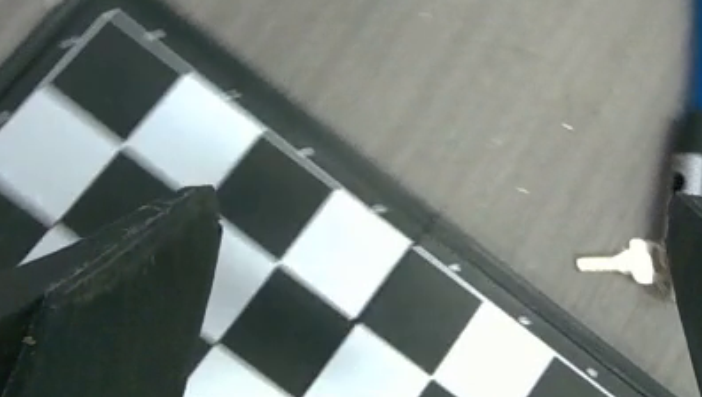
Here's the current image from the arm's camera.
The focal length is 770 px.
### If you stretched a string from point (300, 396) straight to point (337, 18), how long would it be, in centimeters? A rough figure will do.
15cm

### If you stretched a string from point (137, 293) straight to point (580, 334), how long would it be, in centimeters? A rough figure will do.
23cm

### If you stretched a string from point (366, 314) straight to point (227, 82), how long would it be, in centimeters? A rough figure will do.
10cm

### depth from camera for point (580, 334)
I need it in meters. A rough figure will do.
0.31m

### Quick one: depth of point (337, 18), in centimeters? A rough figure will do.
32cm

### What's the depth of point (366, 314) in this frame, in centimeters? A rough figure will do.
30cm

